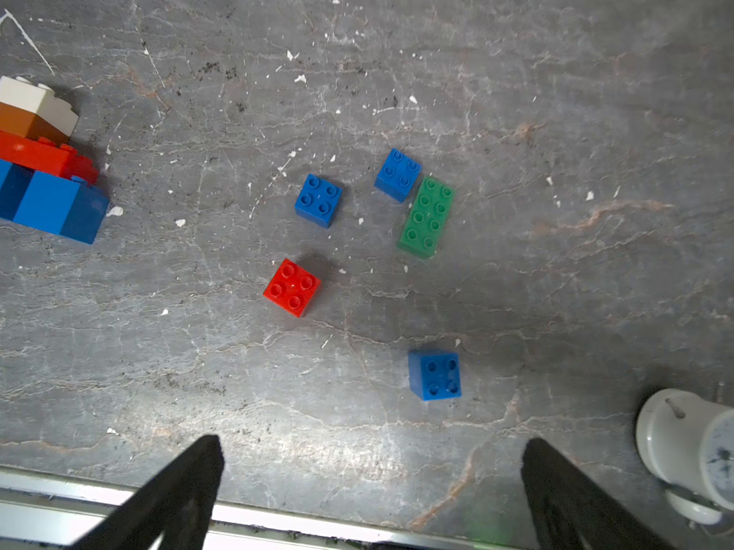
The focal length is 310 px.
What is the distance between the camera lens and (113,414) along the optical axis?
247mm

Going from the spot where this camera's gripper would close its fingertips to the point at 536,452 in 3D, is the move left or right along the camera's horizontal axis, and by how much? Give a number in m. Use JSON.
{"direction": "right", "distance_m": 0.046}

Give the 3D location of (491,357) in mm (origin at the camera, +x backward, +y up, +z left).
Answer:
(-285, -72, -117)

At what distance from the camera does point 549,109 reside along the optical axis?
0.328m

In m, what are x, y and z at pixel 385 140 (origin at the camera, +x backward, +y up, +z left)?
(-0.303, 0.123, -0.019)

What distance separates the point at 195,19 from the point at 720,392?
24.56 inches

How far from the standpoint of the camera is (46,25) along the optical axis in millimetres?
281

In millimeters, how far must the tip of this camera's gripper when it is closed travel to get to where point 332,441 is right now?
187

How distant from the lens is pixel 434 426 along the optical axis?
0.272 metres

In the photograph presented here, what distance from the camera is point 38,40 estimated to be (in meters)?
0.279

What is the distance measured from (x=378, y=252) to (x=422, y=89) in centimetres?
16.7

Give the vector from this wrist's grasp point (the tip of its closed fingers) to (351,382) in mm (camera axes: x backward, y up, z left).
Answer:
(-174, -36, 17)

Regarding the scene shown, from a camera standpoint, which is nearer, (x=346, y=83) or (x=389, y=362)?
(x=389, y=362)

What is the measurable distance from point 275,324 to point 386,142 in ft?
0.628

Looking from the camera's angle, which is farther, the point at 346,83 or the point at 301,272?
the point at 346,83

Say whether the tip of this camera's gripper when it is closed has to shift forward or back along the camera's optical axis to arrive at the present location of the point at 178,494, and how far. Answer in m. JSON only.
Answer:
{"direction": "back", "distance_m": 0.018}

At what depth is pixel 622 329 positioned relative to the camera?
303mm

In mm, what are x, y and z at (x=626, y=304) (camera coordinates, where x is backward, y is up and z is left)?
(-307, -28, -266)

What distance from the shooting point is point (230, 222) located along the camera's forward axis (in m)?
0.276

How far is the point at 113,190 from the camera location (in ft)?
0.883

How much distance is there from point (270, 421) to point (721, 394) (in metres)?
0.446

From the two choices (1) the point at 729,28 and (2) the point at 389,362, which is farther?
(1) the point at 729,28

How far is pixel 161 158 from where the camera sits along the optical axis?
0.277 m

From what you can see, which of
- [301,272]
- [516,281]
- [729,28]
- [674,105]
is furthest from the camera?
[729,28]

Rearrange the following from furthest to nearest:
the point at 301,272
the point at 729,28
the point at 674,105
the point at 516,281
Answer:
the point at 729,28, the point at 674,105, the point at 516,281, the point at 301,272

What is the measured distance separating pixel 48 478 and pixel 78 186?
205 millimetres

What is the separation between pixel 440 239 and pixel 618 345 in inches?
8.10
